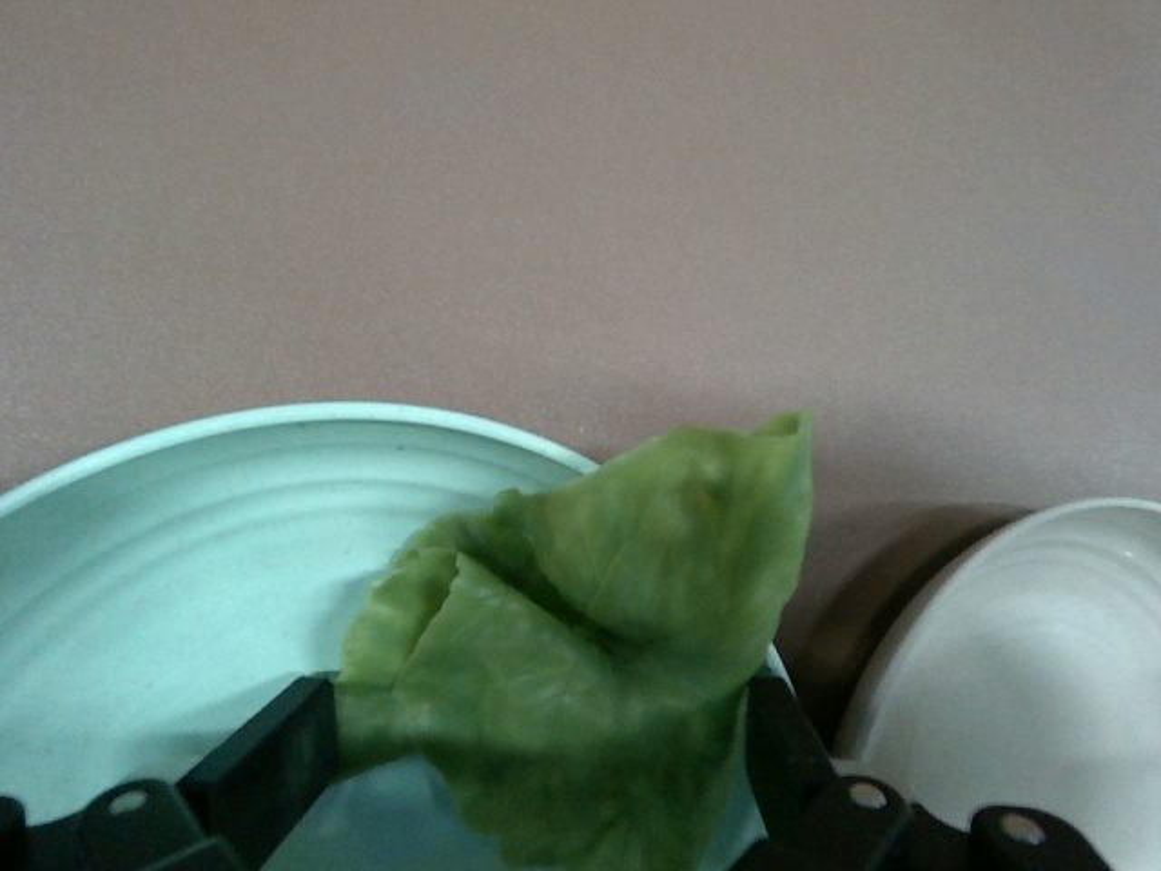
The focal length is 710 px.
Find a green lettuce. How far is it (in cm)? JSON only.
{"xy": [590, 663], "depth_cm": 13.9}
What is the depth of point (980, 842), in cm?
9.5
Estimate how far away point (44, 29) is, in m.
0.14
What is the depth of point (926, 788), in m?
0.20
